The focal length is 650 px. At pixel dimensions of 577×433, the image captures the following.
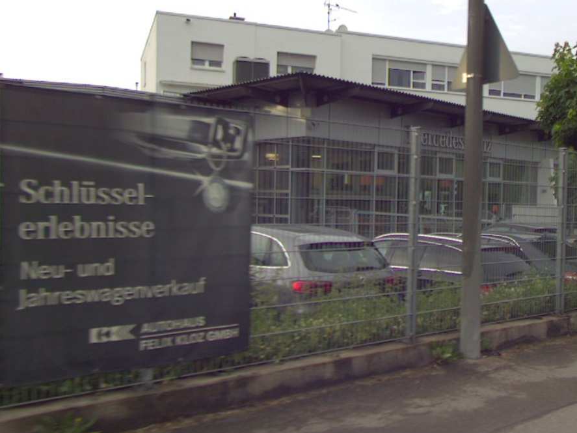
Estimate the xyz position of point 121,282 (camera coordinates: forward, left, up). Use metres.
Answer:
(4.22, 1.05, -0.41)

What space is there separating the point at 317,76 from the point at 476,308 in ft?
41.7

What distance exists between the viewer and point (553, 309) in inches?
289

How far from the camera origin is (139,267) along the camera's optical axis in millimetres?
4290

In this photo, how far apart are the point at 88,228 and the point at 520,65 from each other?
12.7 feet

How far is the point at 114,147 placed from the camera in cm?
419

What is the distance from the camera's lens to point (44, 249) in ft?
13.1

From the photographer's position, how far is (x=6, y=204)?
12.2ft

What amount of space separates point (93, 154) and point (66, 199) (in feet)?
1.02

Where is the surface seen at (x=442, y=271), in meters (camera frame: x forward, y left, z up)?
(6.00, -1.46, -0.50)

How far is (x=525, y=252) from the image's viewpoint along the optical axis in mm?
6733

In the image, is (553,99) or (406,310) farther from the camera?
(553,99)

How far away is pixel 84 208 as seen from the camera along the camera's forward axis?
409 cm

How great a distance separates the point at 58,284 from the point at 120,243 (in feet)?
1.44

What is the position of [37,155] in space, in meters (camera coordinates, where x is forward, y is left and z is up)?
(3.93, 1.46, 0.34)

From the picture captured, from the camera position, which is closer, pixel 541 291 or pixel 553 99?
pixel 541 291

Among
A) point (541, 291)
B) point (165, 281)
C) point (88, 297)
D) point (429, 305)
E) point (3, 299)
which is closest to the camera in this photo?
point (3, 299)

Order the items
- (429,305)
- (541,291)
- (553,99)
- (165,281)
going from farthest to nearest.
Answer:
(553,99), (541,291), (429,305), (165,281)

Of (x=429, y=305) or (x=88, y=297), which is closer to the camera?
(x=88, y=297)

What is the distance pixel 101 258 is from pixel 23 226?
1.62ft

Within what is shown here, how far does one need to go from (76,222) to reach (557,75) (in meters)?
10.9

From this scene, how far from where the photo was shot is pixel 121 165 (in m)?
4.22

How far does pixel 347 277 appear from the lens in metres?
6.36
